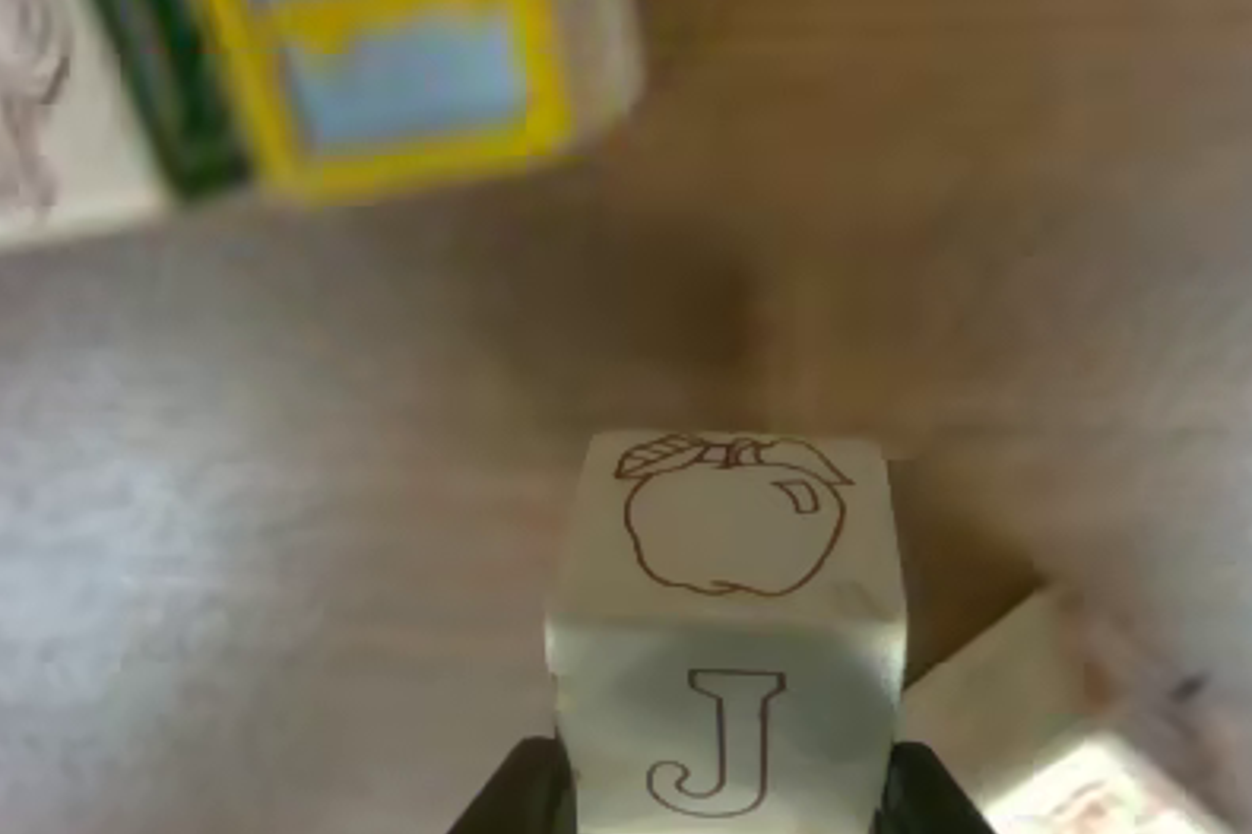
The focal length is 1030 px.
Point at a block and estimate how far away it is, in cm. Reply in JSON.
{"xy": [724, 613], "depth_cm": 8.2}
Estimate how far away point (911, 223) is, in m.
0.119
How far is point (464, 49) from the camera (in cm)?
8.8
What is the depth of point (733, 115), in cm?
11.7
